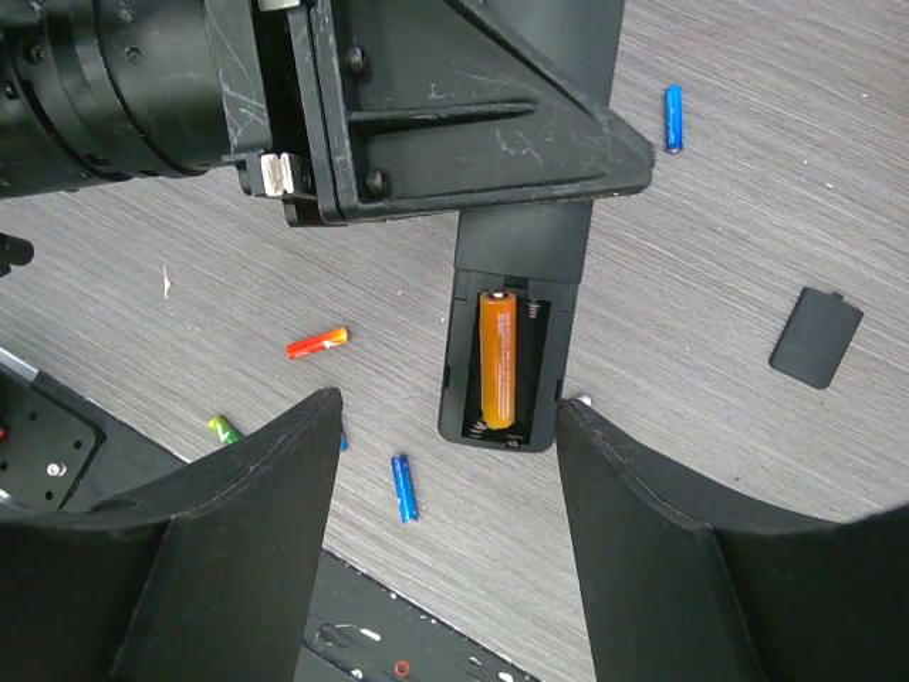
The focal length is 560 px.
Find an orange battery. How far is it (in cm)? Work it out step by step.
Location: (497, 304)
Edge pixels: (497, 291), (497, 428)
Apparent span = 428 − 291 = 137 px
Actual span ≈ 4.1 cm
Depth = focal length × actual span / apparent span = 560 × 4.1 / 137 = 16.8 cm
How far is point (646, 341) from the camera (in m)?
0.359
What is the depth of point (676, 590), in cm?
6.9
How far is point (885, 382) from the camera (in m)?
0.345
